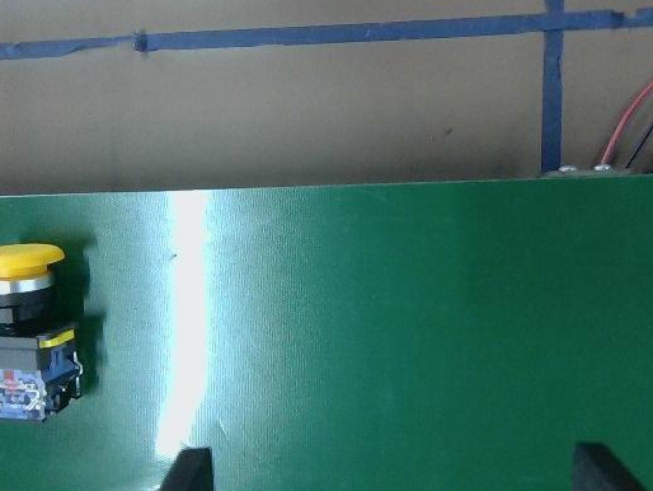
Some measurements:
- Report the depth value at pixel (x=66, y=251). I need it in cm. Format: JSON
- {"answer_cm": 29.8}
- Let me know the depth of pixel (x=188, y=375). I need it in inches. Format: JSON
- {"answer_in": 11.3}
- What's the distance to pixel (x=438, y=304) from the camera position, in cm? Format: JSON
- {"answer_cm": 26.4}
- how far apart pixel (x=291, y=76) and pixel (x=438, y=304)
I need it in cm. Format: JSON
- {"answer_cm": 16.2}
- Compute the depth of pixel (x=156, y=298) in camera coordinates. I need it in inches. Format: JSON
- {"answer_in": 11.4}
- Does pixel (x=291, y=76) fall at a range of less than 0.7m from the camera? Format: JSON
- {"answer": true}
